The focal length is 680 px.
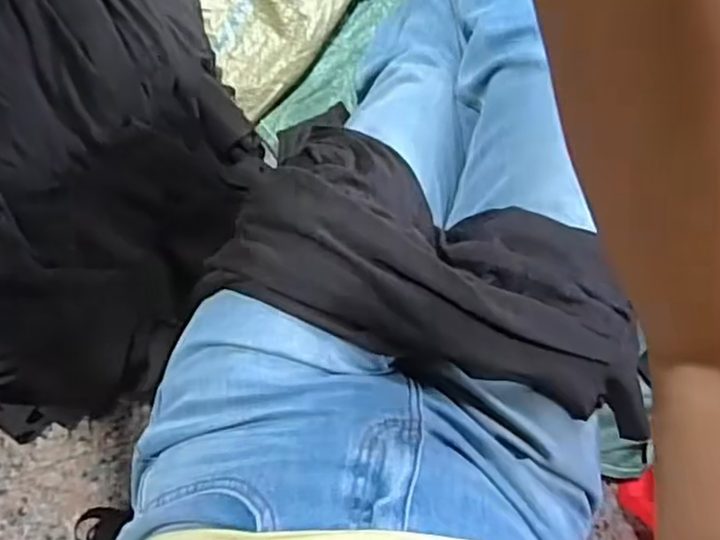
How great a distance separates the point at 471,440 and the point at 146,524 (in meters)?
0.218

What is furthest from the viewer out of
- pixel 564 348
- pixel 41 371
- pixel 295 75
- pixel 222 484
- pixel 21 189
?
pixel 295 75

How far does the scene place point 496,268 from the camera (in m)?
0.501

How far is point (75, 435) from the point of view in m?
0.813

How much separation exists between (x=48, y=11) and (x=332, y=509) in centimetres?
53.8

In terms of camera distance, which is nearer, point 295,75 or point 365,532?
point 365,532

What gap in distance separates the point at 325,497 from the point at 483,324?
17.1cm

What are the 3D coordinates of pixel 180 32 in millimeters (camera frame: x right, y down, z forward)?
(-194, -257, 748)

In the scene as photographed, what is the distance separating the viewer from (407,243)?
49.5 centimetres

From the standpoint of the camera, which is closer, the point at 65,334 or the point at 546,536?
the point at 546,536

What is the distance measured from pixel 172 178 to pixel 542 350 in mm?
411

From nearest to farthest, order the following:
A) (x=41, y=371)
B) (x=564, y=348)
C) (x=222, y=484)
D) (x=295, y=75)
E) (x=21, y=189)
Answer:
(x=222, y=484) < (x=564, y=348) < (x=21, y=189) < (x=41, y=371) < (x=295, y=75)

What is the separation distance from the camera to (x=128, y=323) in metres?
0.718

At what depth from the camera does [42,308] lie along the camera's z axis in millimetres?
667

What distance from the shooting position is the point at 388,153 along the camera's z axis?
1.877 feet

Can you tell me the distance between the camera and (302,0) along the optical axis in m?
0.811

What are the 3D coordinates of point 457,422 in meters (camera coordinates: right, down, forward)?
(0.069, 0.108, 0.478)

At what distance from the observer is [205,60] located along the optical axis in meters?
0.772

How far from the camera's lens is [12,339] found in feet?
2.266

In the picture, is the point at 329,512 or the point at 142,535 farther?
the point at 142,535

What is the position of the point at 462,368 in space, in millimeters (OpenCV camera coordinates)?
(76, 73, 501)

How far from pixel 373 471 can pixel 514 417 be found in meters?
0.131

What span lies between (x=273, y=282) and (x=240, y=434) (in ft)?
0.350
